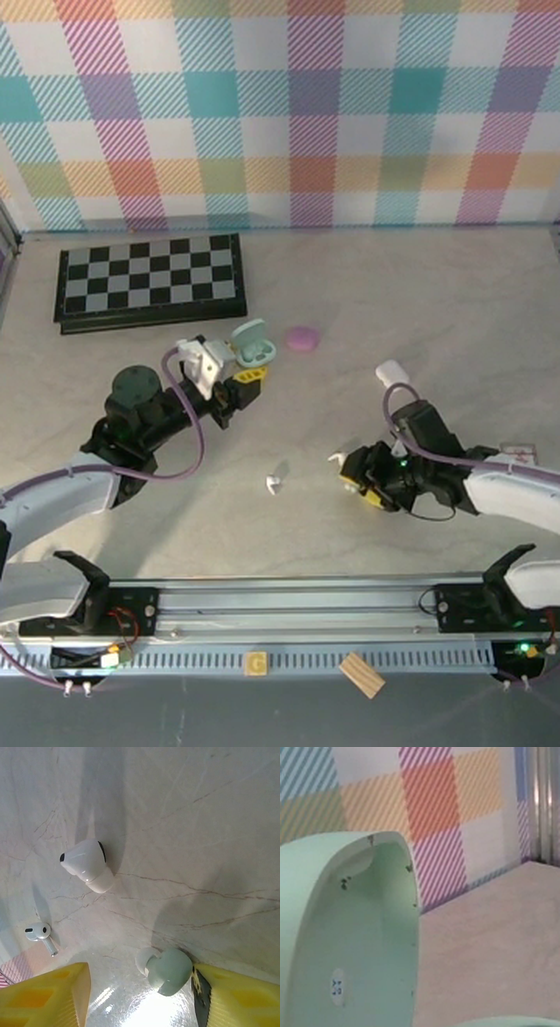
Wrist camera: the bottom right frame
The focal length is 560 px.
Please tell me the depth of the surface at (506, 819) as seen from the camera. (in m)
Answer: 0.844 meters
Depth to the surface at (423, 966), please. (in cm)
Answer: 58.8 centimeters
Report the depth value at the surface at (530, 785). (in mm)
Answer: 857 millimeters
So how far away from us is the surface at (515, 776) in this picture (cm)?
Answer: 84.2 centimeters
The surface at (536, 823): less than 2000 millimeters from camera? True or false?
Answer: true
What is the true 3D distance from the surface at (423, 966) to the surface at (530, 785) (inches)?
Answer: 15.5 inches
